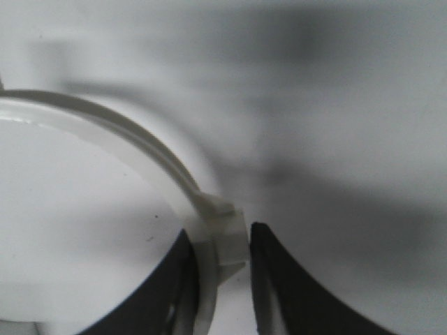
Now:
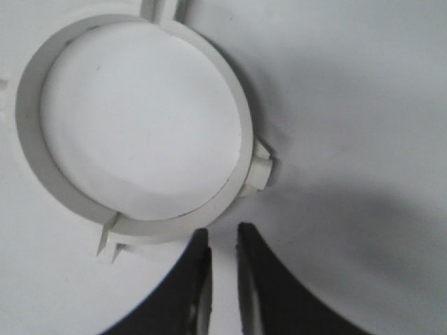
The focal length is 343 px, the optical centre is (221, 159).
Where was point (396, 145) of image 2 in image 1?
[316, 107]
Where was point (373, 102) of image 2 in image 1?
[262, 67]
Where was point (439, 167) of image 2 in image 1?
[385, 111]
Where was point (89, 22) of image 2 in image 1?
out of view
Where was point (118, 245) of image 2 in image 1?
out of view
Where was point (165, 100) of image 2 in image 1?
[12, 174]
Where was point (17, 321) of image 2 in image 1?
out of view
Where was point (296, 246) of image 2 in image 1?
hidden
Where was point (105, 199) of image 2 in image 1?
[10, 311]
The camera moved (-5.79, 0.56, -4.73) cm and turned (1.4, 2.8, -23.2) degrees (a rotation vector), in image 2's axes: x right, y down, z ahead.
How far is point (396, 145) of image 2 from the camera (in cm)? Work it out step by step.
Match in image 1: (316, 107)
Lens distortion: small
With the camera's turn undone = (316, 107) rotated by (-1.4, -2.8, 23.2) degrees = (309, 154)
Shift in x = 309 - 396 = -87 px
Pixels from centre = 309 - 221 = 88 px
Depth = (focal length * move right - pixels from centre * move ahead) / shift = (343 * (-5.79) - 88 * (-4.73)) / (-87) = (-1985.97 - (-416.24)) / (-87) = -1569.73 / (-87) = 18.0 cm
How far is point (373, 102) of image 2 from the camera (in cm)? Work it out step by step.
Match in image 1: (262, 67)
Lens distortion: small
With the camera's turn undone = (262, 67) rotated by (-1.4, -2.8, 23.2) degrees = (276, 96)
Shift in x = 276 - 373 = -97 px
Pixels from centre = 276 - 221 = 55 px
Depth = (focal length * move right - pixels from centre * move ahead) / shift = (343 * (-5.79) - 55 * (-4.73)) / (-97) = (-1985.97 - (-260.15)) / (-97) = -1725.82 / (-97) = 17.8 cm
